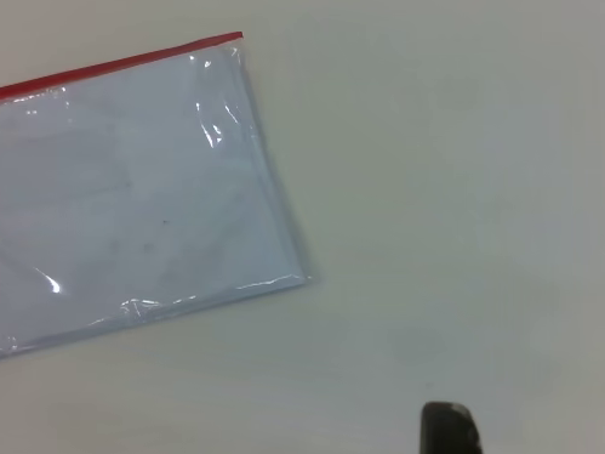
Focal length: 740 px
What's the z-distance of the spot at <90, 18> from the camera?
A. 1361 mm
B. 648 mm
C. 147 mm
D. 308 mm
B
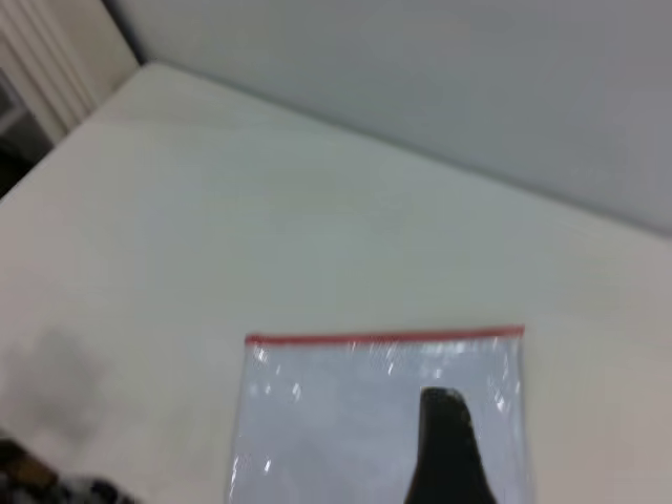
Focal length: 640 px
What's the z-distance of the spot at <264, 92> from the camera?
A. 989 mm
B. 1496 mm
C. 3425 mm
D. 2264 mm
A
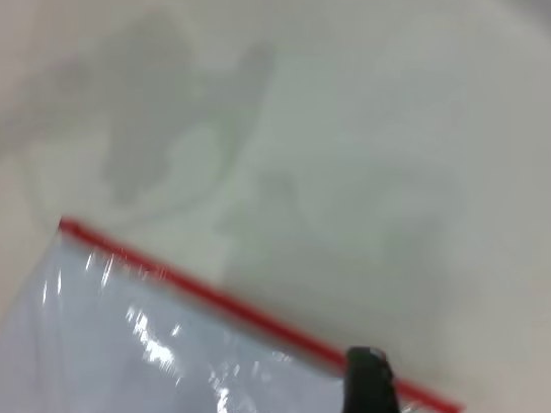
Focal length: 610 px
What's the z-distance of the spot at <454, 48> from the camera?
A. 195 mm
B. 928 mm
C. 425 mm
C
